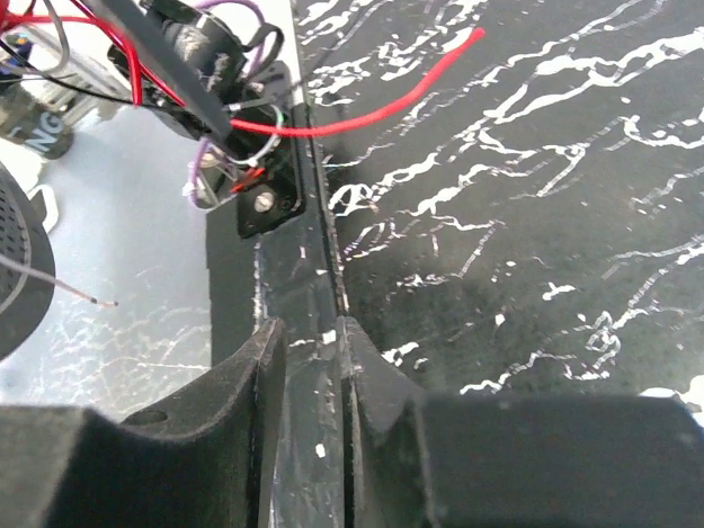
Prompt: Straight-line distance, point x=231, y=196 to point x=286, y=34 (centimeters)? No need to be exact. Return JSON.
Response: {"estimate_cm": 20}

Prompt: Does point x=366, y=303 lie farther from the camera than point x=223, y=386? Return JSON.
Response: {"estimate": true}

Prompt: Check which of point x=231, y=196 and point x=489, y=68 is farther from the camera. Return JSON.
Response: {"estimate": "point x=231, y=196"}

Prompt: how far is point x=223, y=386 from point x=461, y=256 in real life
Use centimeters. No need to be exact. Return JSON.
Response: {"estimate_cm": 24}

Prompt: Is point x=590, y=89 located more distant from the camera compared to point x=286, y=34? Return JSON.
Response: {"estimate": false}

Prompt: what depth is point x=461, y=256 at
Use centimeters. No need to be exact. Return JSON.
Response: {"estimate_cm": 31}

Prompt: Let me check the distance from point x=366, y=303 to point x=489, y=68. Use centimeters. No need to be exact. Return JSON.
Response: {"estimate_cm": 19}

